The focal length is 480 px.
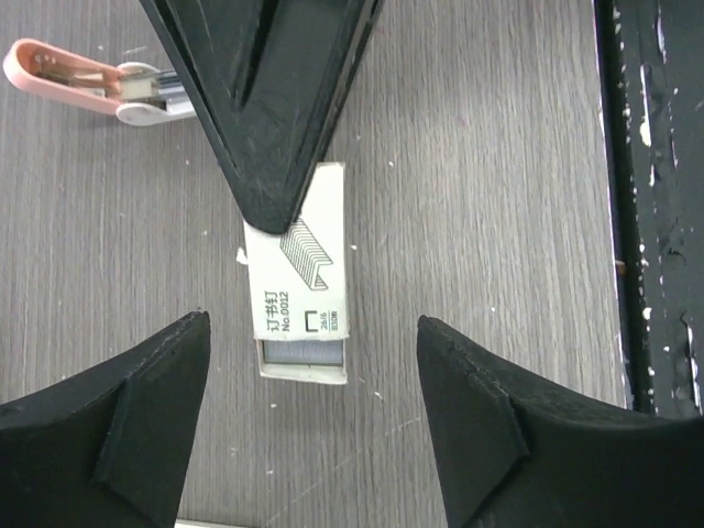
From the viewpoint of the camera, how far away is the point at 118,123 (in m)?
0.284

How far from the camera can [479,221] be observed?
24.9 centimetres

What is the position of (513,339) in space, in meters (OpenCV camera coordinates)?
(0.079, 0.037, 0.240)

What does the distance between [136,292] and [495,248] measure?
0.659ft

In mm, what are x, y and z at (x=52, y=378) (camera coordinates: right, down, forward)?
(-179, 69, 269)

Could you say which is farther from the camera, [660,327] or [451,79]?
[451,79]

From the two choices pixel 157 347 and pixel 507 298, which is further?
pixel 507 298

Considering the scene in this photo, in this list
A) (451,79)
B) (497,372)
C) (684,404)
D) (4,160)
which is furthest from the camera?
(4,160)

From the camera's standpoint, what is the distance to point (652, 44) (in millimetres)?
249

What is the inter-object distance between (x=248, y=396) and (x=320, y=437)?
0.146 ft

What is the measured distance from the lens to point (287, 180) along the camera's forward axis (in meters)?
0.130

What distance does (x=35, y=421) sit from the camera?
0.201 ft

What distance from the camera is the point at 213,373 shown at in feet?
0.842

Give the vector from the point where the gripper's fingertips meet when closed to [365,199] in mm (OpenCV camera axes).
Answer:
(20, -54, 110)

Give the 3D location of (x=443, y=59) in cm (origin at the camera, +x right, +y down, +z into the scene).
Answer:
(5.0, -11.1, 26.2)

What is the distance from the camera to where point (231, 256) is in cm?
26.4

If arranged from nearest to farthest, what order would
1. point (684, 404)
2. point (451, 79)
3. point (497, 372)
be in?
point (497, 372), point (684, 404), point (451, 79)

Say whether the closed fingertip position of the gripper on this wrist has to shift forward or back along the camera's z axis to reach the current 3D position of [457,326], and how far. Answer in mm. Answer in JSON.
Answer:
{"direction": "forward", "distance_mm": 95}

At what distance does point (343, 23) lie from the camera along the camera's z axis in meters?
0.119

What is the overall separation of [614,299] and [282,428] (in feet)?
0.583

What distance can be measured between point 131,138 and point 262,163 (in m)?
0.196

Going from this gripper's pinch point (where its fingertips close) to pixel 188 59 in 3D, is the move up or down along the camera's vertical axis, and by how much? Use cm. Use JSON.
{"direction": "up", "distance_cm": 7.2}

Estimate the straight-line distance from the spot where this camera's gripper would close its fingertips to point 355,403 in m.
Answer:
0.111

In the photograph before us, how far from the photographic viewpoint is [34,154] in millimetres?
290

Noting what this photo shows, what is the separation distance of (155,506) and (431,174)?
0.204m

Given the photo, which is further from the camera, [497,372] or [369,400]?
[369,400]

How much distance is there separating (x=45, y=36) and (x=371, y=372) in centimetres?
30.2
